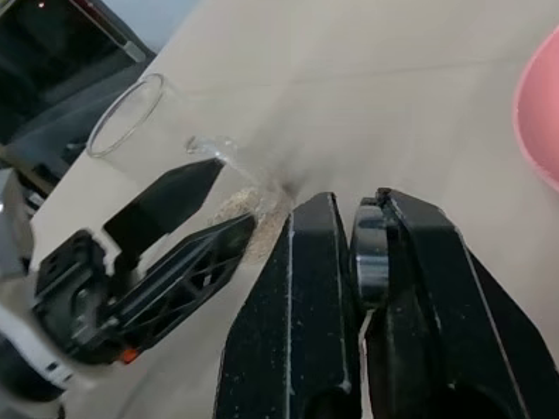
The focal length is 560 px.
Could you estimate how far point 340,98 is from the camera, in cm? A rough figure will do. 39 centimeters
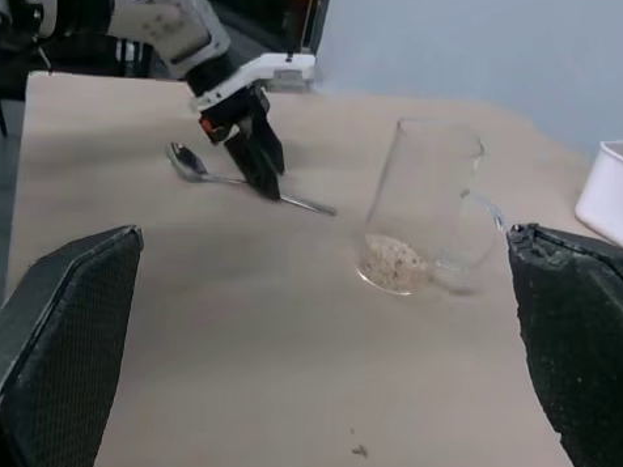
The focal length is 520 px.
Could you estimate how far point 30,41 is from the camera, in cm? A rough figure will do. 33 centimeters
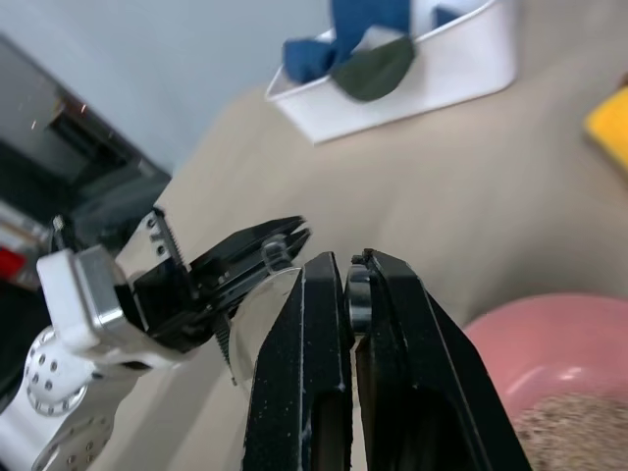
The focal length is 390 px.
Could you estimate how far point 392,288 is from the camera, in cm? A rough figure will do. 7 centimeters
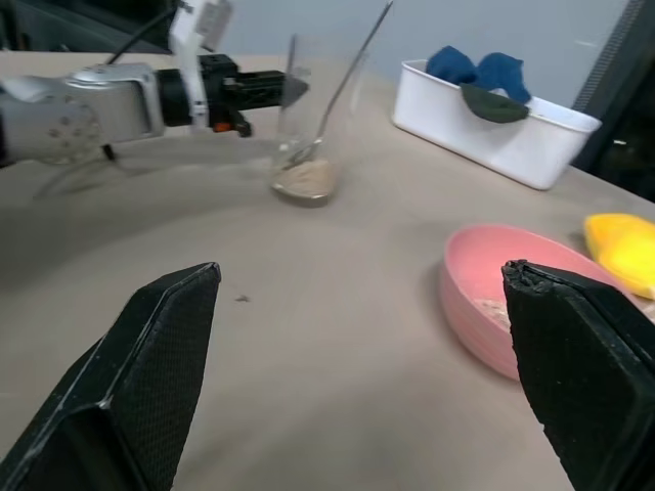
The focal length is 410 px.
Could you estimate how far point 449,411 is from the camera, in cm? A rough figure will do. 22 centimeters
